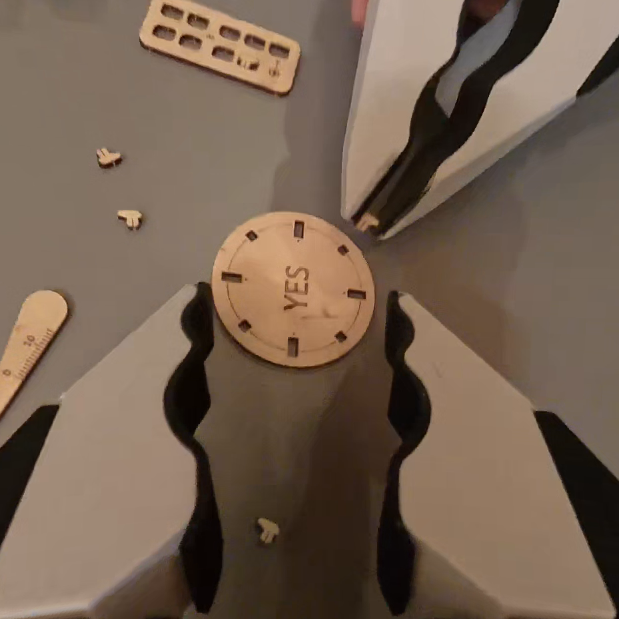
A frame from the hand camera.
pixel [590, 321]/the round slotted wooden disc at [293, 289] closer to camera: round slotted wooden disc at [293, 289]
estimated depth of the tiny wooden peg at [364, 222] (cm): 16.2
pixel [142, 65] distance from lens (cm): 19.0
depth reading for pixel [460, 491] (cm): 7.6
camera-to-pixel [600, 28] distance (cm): 14.4
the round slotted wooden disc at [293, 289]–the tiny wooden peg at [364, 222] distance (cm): 3.1
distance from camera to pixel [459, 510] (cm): 7.3
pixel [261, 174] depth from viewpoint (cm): 18.7
